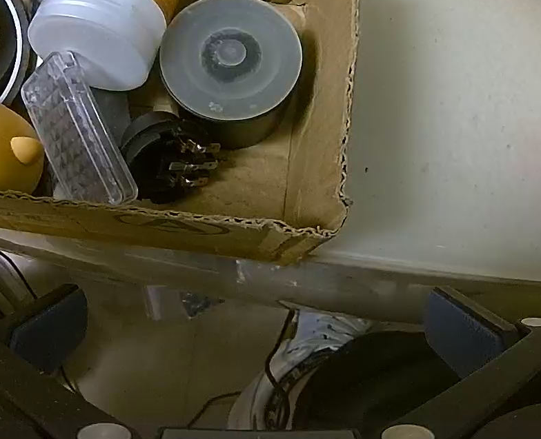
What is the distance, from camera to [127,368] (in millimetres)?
621

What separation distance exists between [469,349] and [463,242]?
0.484ft

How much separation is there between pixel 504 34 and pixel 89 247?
255 millimetres

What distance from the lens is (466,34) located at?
26.6cm

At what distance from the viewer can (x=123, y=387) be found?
0.616 metres

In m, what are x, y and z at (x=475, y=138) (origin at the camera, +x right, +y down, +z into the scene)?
(0.108, -0.040, 0.254)

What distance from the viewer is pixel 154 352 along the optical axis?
62.8 centimetres

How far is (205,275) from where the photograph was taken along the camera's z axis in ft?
0.768

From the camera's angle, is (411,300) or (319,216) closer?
(319,216)

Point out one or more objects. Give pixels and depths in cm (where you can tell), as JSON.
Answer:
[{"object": "cardboard box", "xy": [318, 17]}, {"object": "clear ridged case", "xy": [76, 131]}, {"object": "grey disc case", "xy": [230, 58], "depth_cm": 19.8}]

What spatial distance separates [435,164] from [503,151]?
0.043 m

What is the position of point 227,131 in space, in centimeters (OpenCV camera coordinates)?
(-1.7, -3.5, 20.6)

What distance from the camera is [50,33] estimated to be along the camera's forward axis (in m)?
0.181

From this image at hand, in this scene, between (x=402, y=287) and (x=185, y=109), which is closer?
(x=185, y=109)

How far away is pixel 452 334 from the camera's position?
4.57 inches

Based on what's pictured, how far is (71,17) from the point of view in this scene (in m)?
0.173

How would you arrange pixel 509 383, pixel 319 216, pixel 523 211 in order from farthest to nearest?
pixel 523 211
pixel 319 216
pixel 509 383

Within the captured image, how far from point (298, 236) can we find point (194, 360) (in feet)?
1.697
